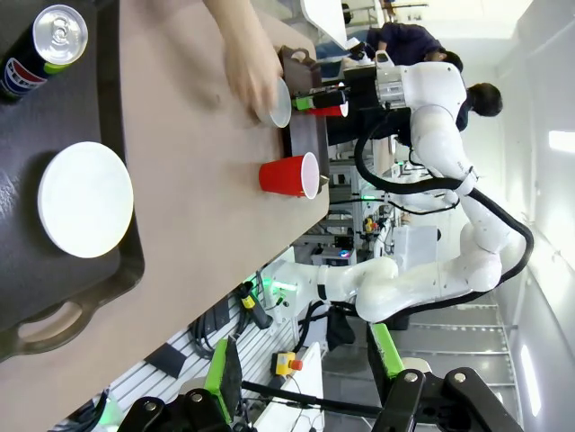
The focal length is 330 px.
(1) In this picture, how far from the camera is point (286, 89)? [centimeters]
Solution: Around 69.9 centimeters.
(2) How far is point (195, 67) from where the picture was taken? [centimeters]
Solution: Around 48.2 centimeters.
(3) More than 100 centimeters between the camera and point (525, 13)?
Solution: Yes.
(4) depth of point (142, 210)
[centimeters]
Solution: Around 40.6 centimeters.
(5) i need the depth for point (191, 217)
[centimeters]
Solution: Around 49.9 centimeters.
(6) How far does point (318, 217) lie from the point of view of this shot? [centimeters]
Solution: Around 103.4 centimeters.
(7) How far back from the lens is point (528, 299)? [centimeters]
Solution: Around 300.9 centimeters.
